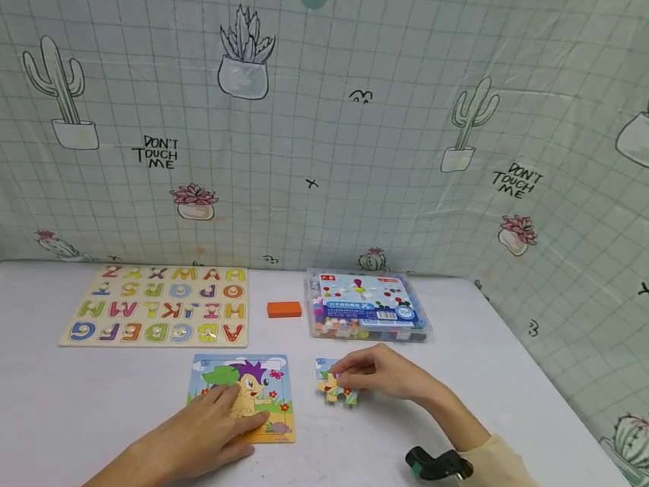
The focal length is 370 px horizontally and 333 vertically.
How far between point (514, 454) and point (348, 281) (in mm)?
384

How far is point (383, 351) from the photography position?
529mm

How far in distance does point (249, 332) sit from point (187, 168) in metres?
0.328

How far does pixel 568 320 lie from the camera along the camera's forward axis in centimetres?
64.9

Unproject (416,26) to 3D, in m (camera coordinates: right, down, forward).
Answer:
(0.121, -0.322, 0.512)

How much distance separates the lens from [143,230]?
643mm

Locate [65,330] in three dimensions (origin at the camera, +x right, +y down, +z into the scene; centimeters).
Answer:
(-41.3, 15.5, 54.8)

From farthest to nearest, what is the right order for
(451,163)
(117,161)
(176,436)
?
(451,163), (117,161), (176,436)

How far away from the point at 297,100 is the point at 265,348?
0.437m

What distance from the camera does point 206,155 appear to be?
58.2 centimetres

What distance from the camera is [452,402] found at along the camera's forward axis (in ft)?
1.532

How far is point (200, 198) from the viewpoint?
635 mm

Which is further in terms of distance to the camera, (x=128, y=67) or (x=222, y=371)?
(x=222, y=371)

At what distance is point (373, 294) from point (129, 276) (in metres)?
0.470

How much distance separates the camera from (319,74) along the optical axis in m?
0.525

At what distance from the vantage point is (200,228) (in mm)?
682

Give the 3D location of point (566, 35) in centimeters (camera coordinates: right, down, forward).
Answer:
(32.8, -31.8, 55.5)

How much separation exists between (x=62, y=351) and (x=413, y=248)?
2.122 feet

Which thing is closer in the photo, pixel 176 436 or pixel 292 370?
pixel 176 436

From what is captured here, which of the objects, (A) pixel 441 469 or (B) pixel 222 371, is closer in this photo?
(A) pixel 441 469

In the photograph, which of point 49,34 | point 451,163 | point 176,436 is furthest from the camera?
point 451,163

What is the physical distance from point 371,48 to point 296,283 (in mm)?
470

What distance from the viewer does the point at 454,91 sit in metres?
0.583
